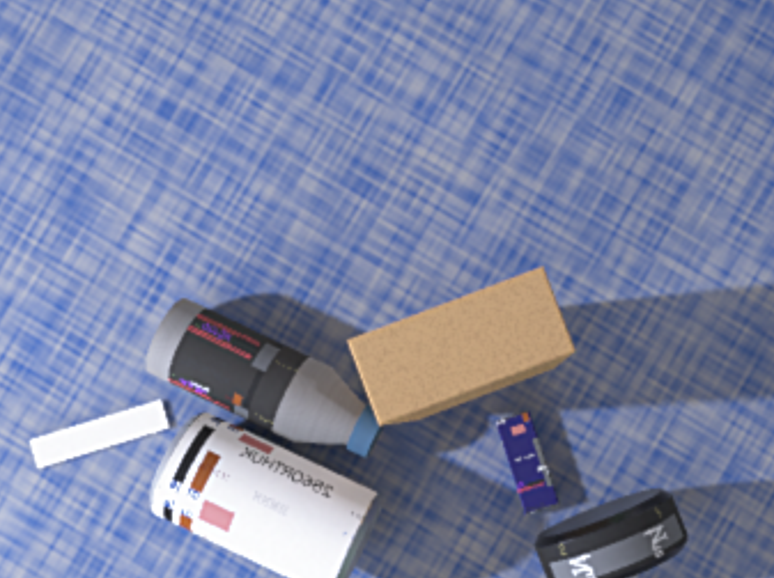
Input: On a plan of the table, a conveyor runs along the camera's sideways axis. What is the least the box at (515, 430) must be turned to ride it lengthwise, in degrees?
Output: 72
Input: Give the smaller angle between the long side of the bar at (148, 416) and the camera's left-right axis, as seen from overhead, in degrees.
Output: 17
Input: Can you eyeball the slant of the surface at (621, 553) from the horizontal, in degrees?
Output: 1
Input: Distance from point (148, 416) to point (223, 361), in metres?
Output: 0.08
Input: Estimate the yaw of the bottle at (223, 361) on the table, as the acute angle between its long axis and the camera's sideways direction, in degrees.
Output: 26
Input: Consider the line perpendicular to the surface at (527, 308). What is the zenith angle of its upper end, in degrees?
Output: 0
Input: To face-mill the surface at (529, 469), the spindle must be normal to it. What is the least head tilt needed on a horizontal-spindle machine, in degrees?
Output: 90
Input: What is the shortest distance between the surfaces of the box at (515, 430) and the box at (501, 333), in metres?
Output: 0.02
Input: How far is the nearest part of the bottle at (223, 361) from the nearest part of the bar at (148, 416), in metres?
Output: 0.02
